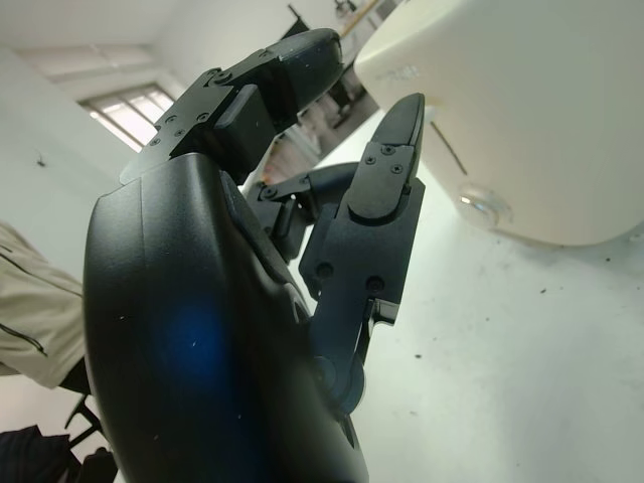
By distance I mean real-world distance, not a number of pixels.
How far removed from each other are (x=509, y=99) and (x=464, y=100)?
19 millimetres

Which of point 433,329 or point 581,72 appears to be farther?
point 433,329

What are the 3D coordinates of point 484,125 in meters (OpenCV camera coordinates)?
(0.085, -0.054, 0.148)

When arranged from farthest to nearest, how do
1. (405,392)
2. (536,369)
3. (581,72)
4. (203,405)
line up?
1. (405,392)
2. (536,369)
3. (581,72)
4. (203,405)

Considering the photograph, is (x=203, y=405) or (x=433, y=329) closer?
(x=203, y=405)

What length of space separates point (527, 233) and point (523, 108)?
90mm

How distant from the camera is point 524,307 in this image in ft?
0.59

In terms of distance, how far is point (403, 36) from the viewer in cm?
14.3

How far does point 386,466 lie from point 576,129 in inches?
8.09

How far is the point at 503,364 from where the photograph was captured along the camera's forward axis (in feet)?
0.55

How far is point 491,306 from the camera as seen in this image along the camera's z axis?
19.4 centimetres

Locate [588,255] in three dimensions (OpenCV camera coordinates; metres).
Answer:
(0.160, 0.013, 0.172)

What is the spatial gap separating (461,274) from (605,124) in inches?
5.04

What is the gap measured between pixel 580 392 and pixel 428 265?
13.5 cm

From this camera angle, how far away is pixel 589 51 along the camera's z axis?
0.11 m

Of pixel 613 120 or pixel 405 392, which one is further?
pixel 405 392

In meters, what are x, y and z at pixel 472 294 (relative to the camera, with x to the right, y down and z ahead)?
(0.111, 0.043, 0.209)

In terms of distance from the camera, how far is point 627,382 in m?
0.12

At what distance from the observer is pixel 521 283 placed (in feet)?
0.62

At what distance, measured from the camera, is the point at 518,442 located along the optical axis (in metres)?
0.14

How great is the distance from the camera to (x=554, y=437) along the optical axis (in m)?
0.13

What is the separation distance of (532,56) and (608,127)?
49 mm

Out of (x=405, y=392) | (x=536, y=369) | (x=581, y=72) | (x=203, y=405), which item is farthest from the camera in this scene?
(x=405, y=392)
